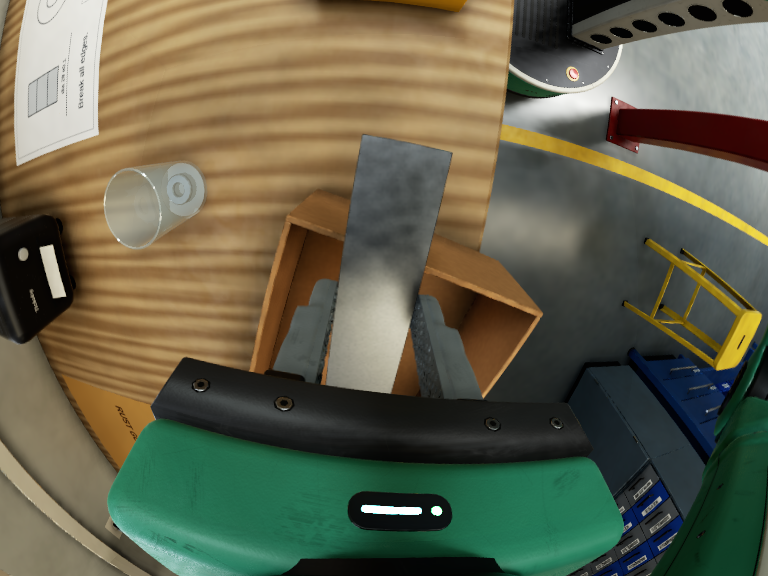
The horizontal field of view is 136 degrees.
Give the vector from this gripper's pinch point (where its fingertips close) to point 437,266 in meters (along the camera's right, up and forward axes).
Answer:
(0.038, 0.022, 0.034)

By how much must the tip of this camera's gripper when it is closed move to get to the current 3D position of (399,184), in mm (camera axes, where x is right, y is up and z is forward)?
(11, 53, -28)

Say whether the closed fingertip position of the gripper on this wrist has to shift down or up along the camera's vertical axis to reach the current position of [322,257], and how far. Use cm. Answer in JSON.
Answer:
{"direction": "up", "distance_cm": 3.6}

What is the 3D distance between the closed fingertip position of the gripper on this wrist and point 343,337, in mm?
25

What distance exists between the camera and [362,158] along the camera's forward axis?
0.429ft

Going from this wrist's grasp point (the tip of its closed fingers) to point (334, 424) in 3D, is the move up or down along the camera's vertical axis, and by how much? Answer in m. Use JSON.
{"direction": "down", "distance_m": 0.021}

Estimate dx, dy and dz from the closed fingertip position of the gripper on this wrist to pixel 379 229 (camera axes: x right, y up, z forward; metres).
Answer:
(0.003, 0.035, -0.020)

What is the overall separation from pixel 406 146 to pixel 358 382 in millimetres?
131

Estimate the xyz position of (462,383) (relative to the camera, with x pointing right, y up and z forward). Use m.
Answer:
(0.027, -0.032, 0.104)

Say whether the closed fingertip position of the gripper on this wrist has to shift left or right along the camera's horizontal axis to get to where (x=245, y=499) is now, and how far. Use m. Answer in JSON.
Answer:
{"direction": "left", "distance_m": 0.019}

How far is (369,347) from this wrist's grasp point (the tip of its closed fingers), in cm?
2.6

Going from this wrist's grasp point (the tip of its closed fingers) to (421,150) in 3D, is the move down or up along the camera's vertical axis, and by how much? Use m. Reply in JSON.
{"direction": "up", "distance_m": 0.067}

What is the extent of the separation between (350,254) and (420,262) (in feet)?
0.109

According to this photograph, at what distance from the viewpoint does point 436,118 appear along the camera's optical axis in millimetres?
239

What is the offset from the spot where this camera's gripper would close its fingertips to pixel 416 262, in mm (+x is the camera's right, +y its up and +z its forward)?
(20, 20, -12)

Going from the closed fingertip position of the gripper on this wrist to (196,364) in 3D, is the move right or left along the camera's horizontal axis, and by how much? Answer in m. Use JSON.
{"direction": "left", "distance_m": 0.043}

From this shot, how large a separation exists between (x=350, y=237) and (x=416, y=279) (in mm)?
38

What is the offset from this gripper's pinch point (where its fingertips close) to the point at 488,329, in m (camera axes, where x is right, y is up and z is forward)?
(0.094, -0.027, 0.102)

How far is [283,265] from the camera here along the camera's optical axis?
0.206 m

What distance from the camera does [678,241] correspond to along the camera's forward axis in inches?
47.92
